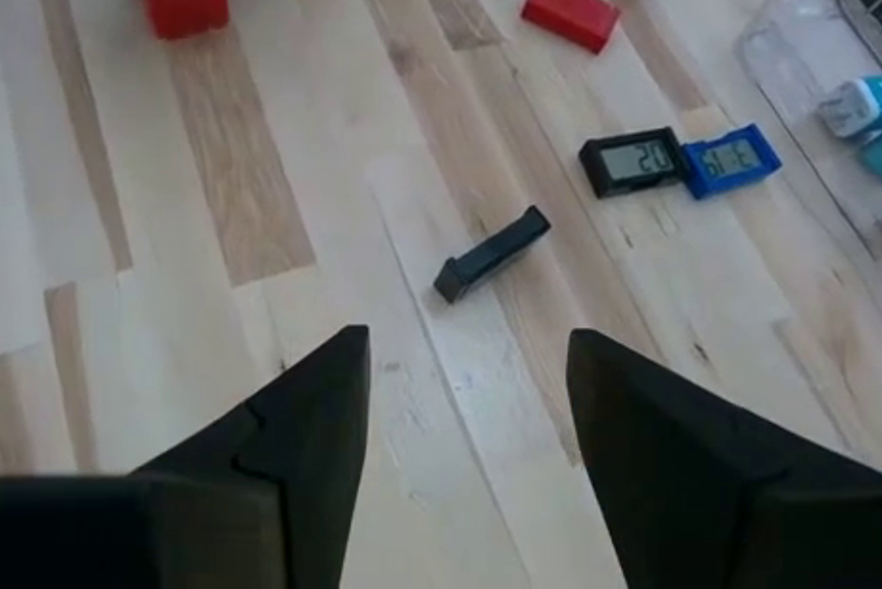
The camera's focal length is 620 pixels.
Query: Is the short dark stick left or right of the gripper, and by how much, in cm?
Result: 2.8 right
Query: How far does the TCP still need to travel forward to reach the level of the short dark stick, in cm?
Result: 20.3
